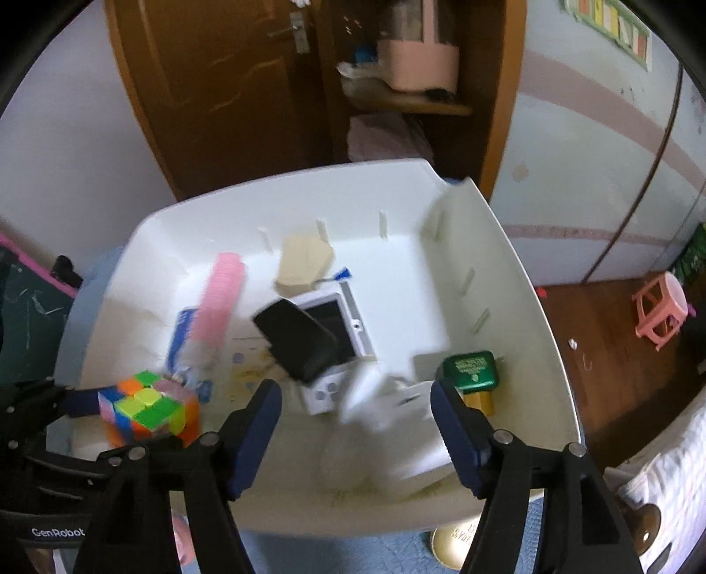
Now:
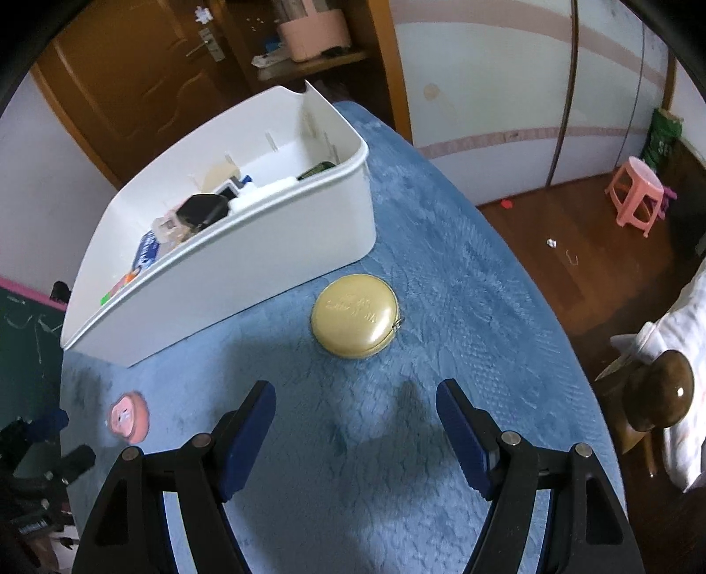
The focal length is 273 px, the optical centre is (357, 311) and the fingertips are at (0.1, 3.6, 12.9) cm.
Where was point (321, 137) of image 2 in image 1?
[450, 249]
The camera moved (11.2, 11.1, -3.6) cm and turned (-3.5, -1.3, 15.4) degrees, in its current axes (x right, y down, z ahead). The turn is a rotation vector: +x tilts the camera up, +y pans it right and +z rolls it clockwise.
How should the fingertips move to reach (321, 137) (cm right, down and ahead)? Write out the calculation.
Same point in image 1: (450, 249)
Lens distortion: too large to triangulate
Depth by eye: about 25.5 cm
Right of the camera: about -3.9 cm
Down from the camera: about -19.2 cm
From the fingertips = (right, down, depth) - fingertips = (-3.9, -19.2, 25.5) - (0.1, 3.6, 12.9) = (-4.0, -22.8, 12.6) cm
Would closing now pinch that exact spot? no
